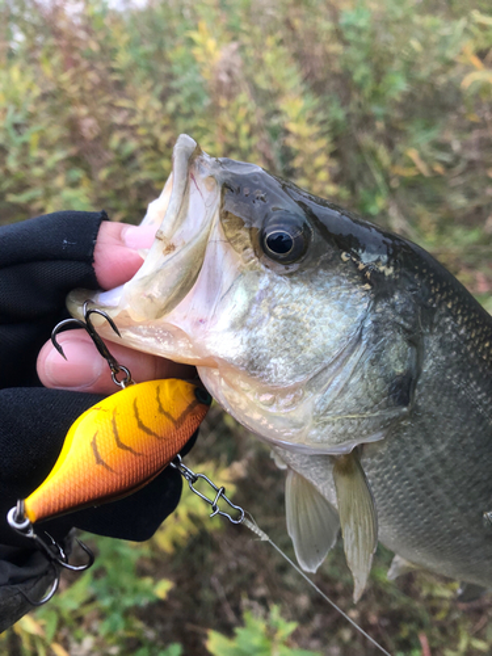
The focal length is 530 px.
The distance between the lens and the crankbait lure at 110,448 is 137 mm.
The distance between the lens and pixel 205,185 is 146 mm.
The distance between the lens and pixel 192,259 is 141 mm.
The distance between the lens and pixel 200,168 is 146 mm.
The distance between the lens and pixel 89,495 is 130 mm.
